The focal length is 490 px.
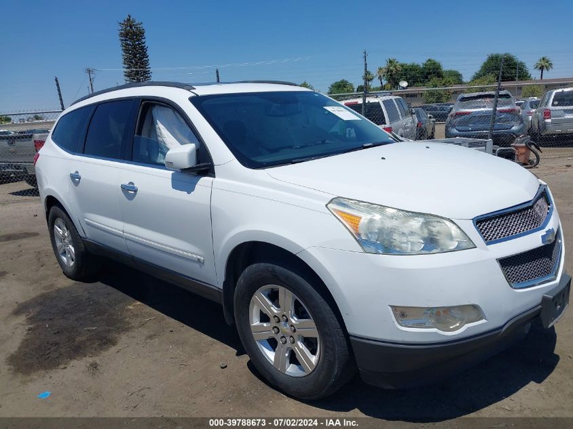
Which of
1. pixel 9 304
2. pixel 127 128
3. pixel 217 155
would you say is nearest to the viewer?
pixel 217 155

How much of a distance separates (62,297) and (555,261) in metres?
4.29

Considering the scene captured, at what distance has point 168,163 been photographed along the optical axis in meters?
3.20

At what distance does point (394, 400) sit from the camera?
114 inches

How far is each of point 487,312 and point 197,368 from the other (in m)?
1.97

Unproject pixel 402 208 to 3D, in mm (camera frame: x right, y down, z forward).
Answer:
(577, -30, 2441)

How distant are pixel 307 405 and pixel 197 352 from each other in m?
1.07

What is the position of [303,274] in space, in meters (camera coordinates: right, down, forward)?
(0.09, 0.32, 2.65)

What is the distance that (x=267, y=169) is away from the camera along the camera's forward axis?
2.99 metres

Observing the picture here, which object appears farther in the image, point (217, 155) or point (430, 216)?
point (217, 155)

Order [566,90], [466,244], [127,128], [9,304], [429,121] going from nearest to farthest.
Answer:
1. [466,244]
2. [127,128]
3. [9,304]
4. [566,90]
5. [429,121]

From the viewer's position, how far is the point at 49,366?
3552mm

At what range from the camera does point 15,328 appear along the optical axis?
4228 mm

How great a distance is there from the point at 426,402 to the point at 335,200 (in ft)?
4.29

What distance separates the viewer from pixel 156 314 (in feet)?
14.2

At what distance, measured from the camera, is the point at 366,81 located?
1176 cm

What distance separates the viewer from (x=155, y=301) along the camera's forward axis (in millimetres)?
4649

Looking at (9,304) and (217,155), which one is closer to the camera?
(217,155)

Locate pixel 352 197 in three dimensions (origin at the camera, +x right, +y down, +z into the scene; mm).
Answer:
(342, -88, 2551)

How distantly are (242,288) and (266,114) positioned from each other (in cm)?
139

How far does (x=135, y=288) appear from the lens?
198 inches

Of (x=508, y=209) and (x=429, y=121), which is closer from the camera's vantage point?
(x=508, y=209)

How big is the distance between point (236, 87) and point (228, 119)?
0.62 meters
